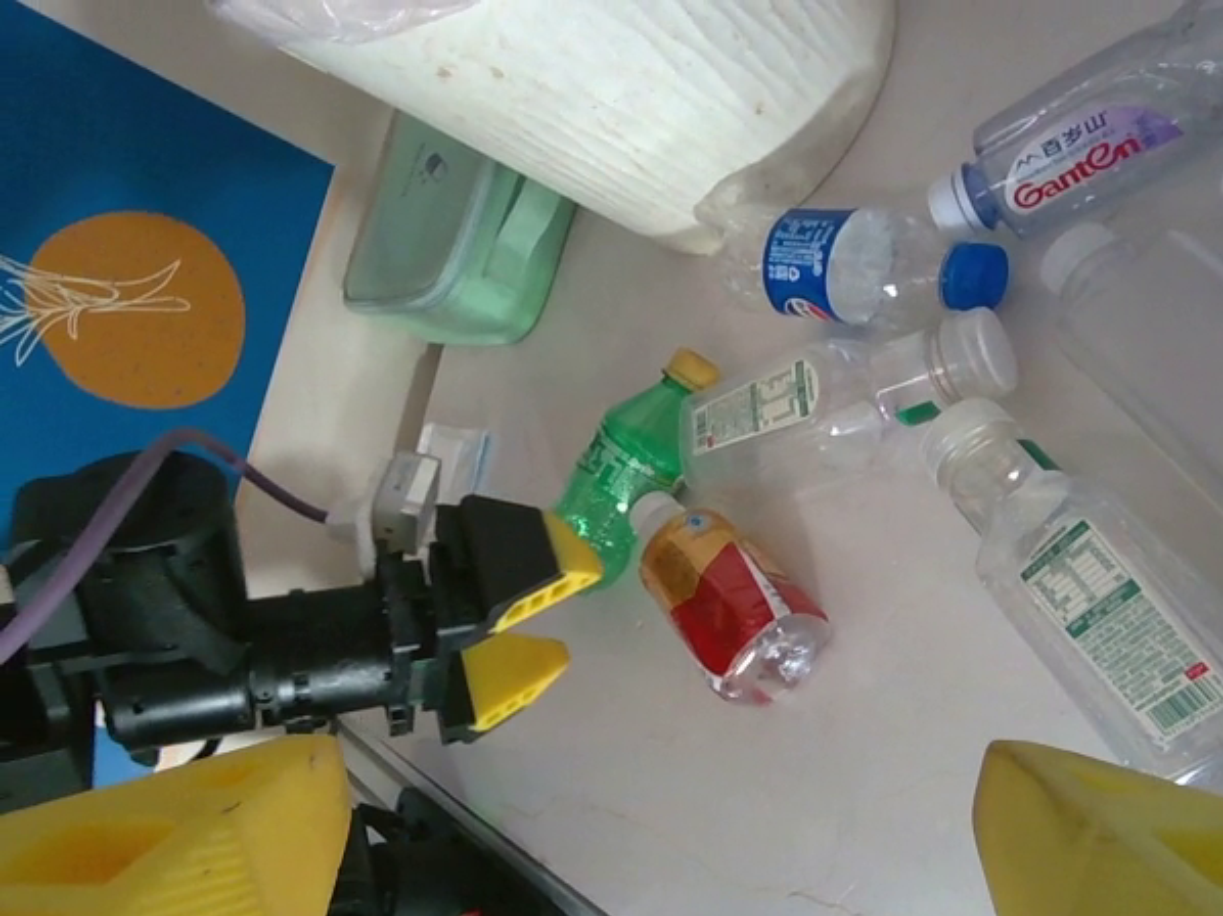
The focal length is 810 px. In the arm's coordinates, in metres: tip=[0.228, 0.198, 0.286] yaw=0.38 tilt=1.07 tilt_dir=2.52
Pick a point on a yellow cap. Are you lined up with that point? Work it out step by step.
Yellow cap: at (692, 369)
Spot straight below the gripper: (1206, 793)
Error right in the picture ≈ -0.201 m
Error up in the picture ≈ 0.227 m
Picture right, in the arm's axes = (cos(yaw), sin(yaw)) = (cos(0.38), sin(0.38)) = (0.929, 0.371)
Picture up, in the arm's axes = (-sin(yaw), cos(yaw)) = (-0.371, 0.929)
Move = error right * picture right + error up * picture up = -0.201 * (0.929, 0.371) + 0.227 * (-0.371, 0.929) = (-0.271, 0.136) m
New position = tip + move = (0.228, 0.198) + (-0.271, 0.136) = (-0.043, 0.334) m
Distance to move = sqrt((-0.271)^2 + 0.136^2) = 0.303 m
Lined up (within 0.02 m)? 0.303 >= 0.02, so no
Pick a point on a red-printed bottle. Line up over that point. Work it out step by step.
Red-printed bottle: at (751, 628)
Spot straight below the gripper: (1206, 793)
Error right in the picture ≈ -0.154 m
Error up in the picture ≈ 0.070 m
Picture right, in the arm's axes = (cos(yaw), sin(yaw)) = (cos(0.38), sin(0.38)) = (0.929, 0.371)
Picture up, in the arm's axes = (-sin(yaw), cos(yaw)) = (-0.371, 0.929)
Move = error right * picture right + error up * picture up = -0.154 * (0.929, 0.371) + 0.070 * (-0.371, 0.929) = (-0.169, 0.008) m
New position = tip + move = (0.228, 0.198) + (-0.169, 0.008) = (0.059, 0.206) m
Distance to move = sqrt((-0.169)^2 + 0.008^2) = 0.169 m
Lined up already (within 0.02 m)? 0.169 >= 0.02, so no
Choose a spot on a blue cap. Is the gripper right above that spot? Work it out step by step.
Blue cap: at (974, 266)
Spot straight below the gripper: (1206, 793)
Error right in the picture ≈ -0.039 m
Error up in the picture ≈ 0.219 m
Picture right, in the arm's axes = (cos(yaw), sin(yaw)) = (cos(0.38), sin(0.38)) = (0.929, 0.371)
Picture up, in the arm's axes = (-sin(yaw), cos(yaw)) = (-0.371, 0.929)
Move = error right * picture right + error up * picture up = -0.039 * (0.929, 0.371) + 0.219 * (-0.371, 0.929) = (-0.117, 0.189) m
New position = tip + move = (0.228, 0.198) + (-0.117, 0.189) = (0.111, 0.387) m
Distance to move = sqrt((-0.117)^2 + 0.189^2) = 0.222 m
Lined up (within 0.02 m)? 0.222 >= 0.02, so no
